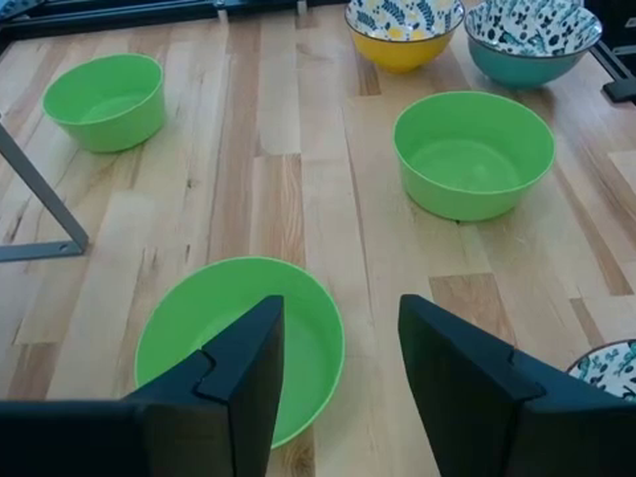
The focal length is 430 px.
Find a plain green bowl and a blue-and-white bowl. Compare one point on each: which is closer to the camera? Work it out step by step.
Plain green bowl: pixel (475, 143), depth ≈ 38.3 cm
Blue-and-white bowl: pixel (533, 35), depth ≈ 44.6 cm
Depths: 38.3 < 44.6
Closer: plain green bowl
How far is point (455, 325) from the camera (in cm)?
8.6
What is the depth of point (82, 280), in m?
0.335
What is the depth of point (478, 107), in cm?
36.5
